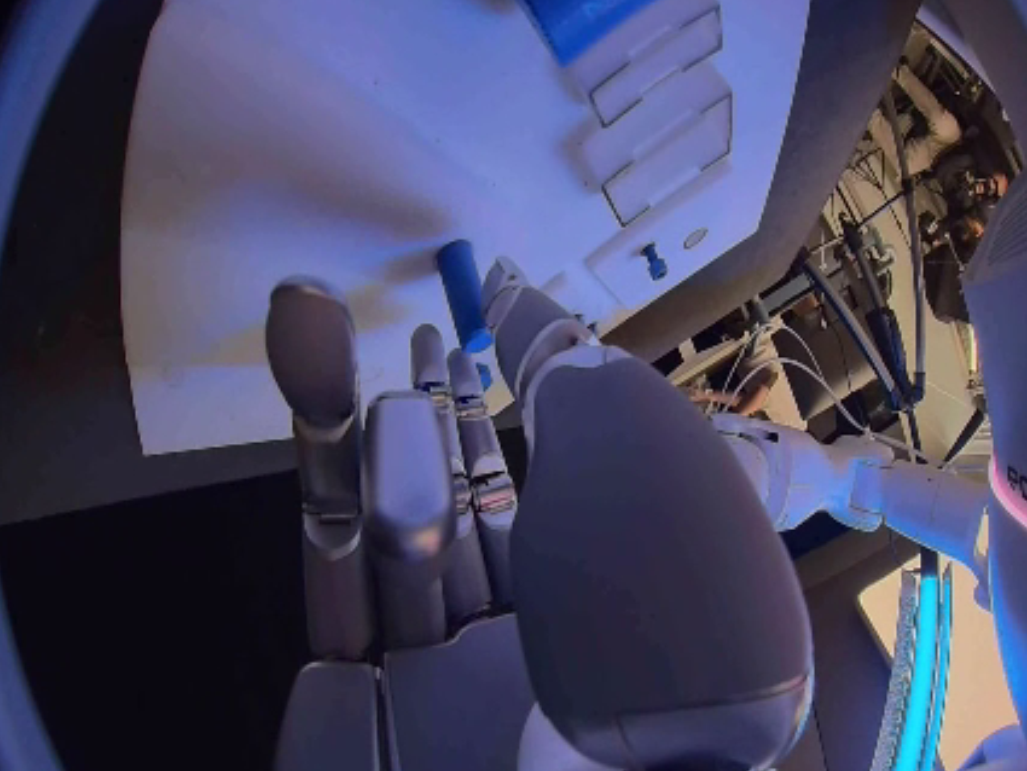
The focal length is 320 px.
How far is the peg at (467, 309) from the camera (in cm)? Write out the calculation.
True span ~ 4.4 cm
Endpoints: (450, 242), (478, 352)
Span in pixels = sqrt((478 - 450)**2 + (352 - 242)**2) = 114 px
Depth = focal length * true span / span in pixels = 320 * 4.4 / 114 = 12.4 cm
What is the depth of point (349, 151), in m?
0.08
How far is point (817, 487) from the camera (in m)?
0.33
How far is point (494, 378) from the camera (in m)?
0.32
